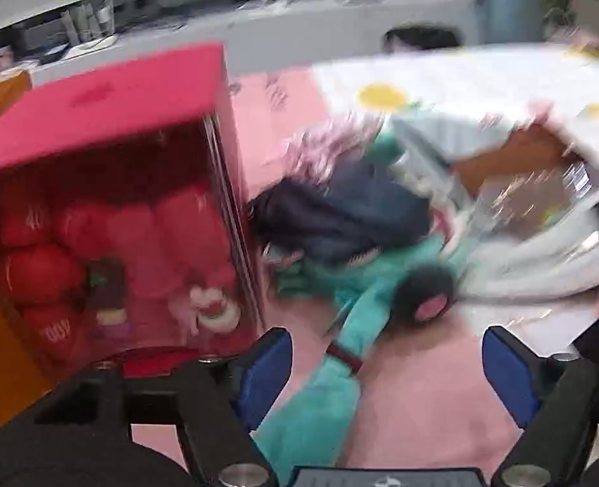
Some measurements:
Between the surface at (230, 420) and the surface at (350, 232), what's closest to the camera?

the surface at (230, 420)

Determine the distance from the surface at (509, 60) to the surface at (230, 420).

22 in

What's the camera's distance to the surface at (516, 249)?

9 in

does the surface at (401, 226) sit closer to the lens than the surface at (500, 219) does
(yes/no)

yes

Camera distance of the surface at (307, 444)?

6 in

